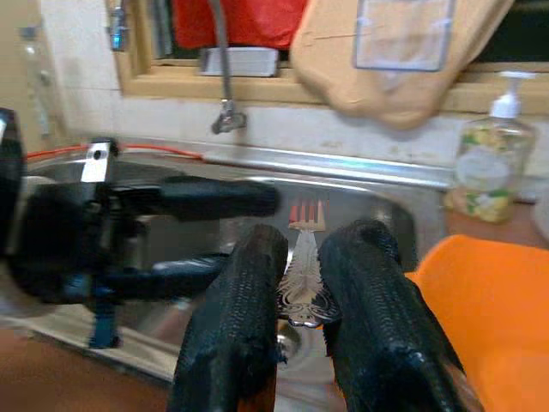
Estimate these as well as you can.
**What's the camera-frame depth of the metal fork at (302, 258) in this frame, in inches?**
4.3

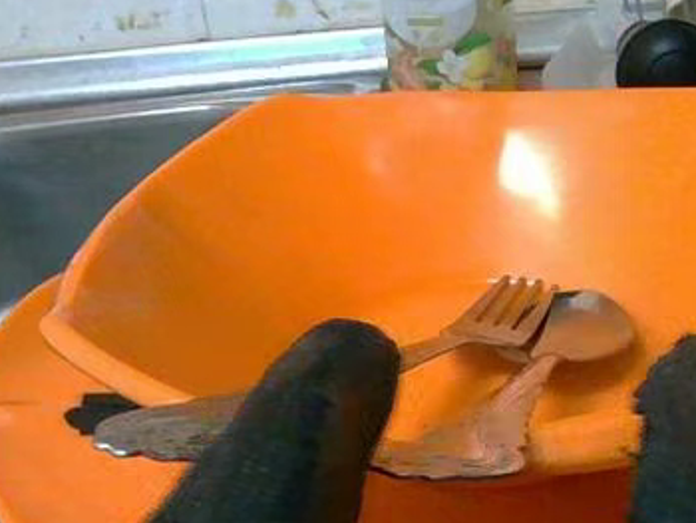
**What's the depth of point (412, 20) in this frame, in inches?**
18.6

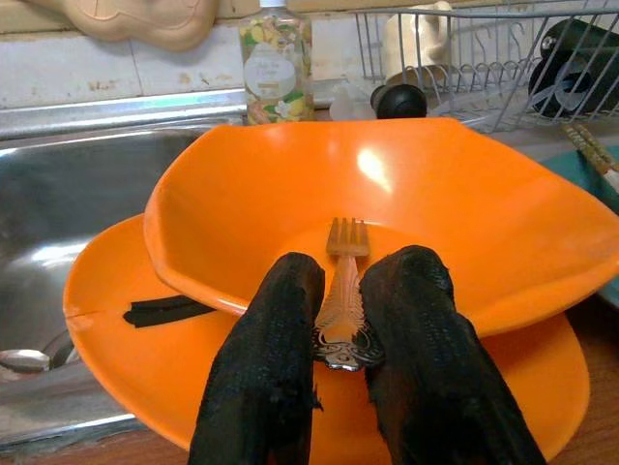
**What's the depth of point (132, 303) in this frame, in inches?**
7.2

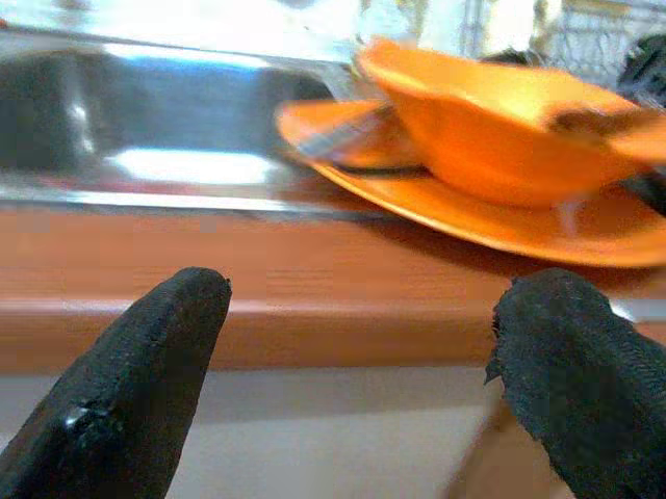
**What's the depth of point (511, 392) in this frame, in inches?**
3.5

